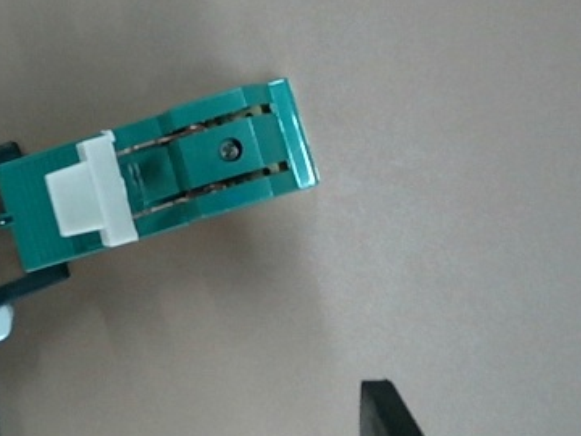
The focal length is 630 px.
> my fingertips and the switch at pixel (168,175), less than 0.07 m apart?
No.
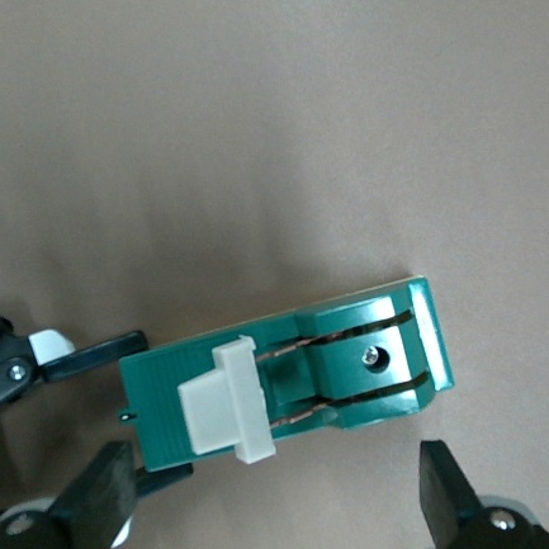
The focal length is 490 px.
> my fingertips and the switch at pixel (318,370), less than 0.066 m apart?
Yes.
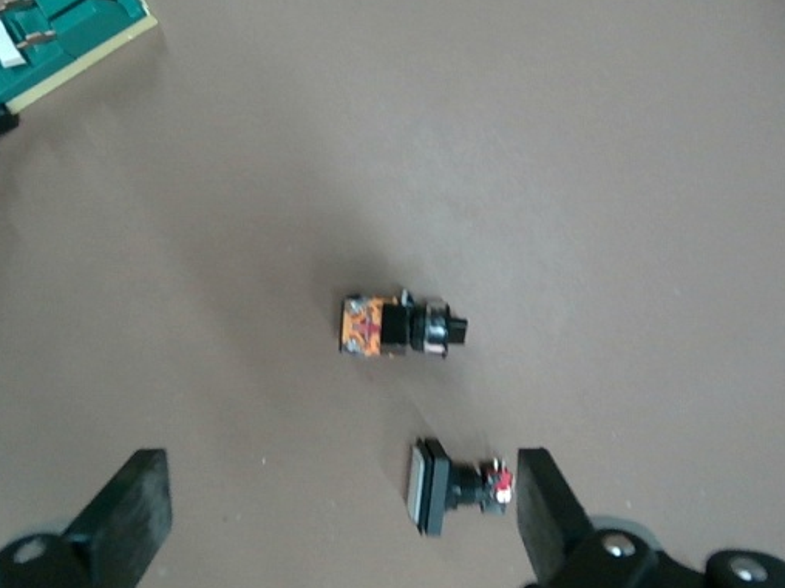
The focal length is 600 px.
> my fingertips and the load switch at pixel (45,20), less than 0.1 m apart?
No.
